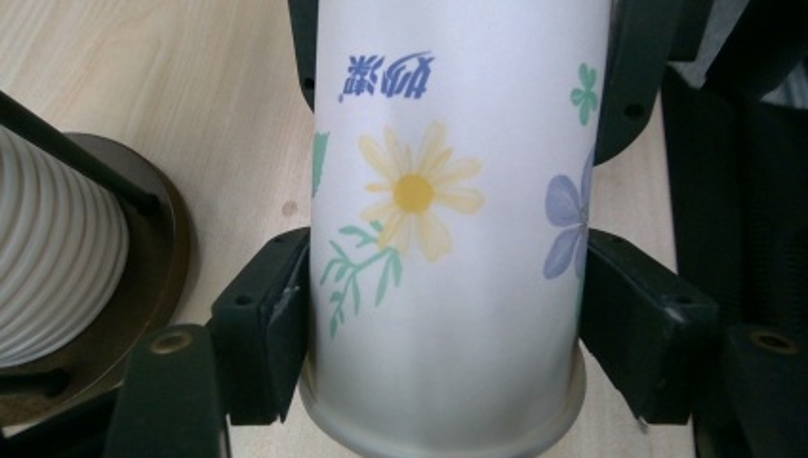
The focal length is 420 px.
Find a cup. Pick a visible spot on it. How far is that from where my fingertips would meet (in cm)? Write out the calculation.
Where the fingertips would meet: pixel (439, 256), depth ≈ 11.4 cm
Cup: pixel (462, 81), depth ≈ 5.4 cm
Forward = object depth - fingertip depth = 5.4 - 11.4 = -6.0 cm
Right of the fingertips ≈ -0.2 cm
Down from the fingertips ≈ -2.7 cm
Distance = sqrt(forward^2 + right^2 + down^2) = sqrt((-6.0)^2 + (-0.2)^2 + (-2.7)^2) = 6.6 cm
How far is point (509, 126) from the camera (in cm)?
5.5
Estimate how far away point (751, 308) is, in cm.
16.1
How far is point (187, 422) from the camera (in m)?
0.045
